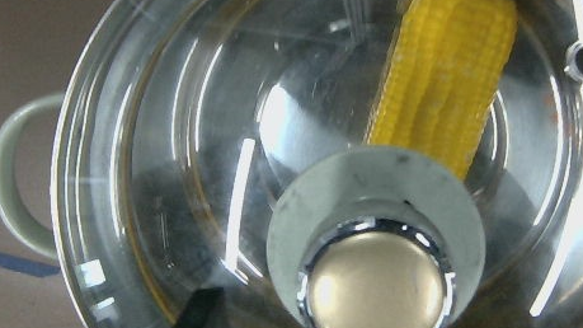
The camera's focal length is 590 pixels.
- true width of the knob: 61 mm
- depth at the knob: 159 mm
